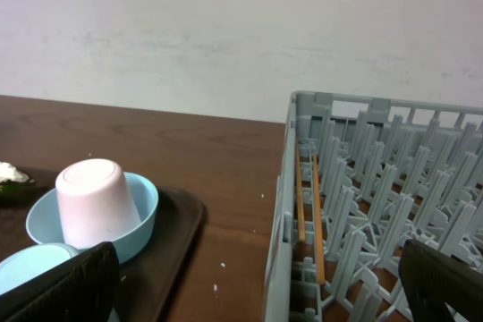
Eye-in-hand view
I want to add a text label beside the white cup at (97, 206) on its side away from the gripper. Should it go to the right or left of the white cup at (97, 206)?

left

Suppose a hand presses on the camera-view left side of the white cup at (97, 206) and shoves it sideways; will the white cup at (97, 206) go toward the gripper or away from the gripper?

toward the gripper

